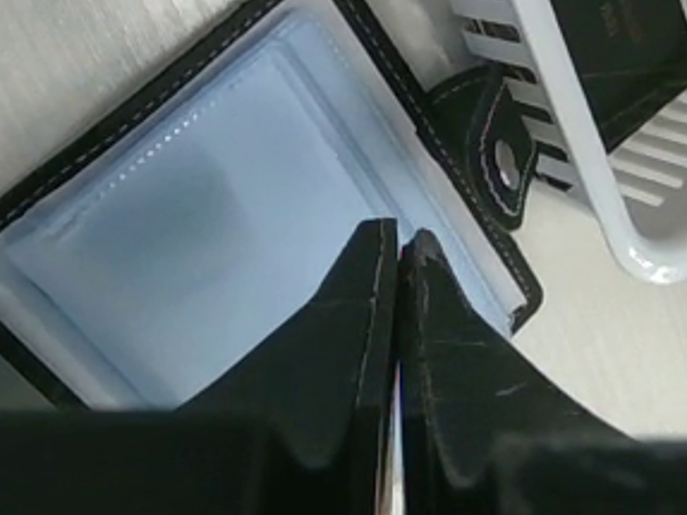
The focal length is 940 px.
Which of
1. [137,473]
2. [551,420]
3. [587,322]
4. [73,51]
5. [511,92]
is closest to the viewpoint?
[137,473]

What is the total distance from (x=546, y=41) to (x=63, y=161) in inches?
3.49

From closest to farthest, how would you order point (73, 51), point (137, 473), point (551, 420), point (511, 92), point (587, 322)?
point (137, 473) → point (551, 420) → point (73, 51) → point (511, 92) → point (587, 322)

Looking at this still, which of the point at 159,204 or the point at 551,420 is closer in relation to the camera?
the point at 551,420

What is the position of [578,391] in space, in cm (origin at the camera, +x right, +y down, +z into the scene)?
(6.2, 3.5, 24.9)

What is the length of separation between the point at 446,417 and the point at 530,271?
0.498 feet

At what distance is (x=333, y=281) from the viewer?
0.119 metres

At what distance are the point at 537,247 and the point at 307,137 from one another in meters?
0.072

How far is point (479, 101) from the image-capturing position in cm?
19.8

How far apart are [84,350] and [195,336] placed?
20mm

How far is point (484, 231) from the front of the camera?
0.701ft

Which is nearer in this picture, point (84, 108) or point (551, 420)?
point (551, 420)

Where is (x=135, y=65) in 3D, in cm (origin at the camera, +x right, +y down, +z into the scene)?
(-3.8, -3.5, 17.0)

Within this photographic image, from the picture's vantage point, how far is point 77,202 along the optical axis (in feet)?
0.541

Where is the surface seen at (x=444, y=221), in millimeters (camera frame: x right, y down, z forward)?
(23, -8, 210)

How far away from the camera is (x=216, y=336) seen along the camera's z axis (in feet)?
0.602

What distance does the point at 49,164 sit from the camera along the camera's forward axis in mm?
165

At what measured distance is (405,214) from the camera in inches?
8.09

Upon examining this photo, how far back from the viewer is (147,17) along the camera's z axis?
16.9 cm

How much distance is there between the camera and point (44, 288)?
166 mm

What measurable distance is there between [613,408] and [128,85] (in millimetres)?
160

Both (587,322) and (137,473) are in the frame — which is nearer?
(137,473)

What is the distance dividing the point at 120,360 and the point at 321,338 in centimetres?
8.6
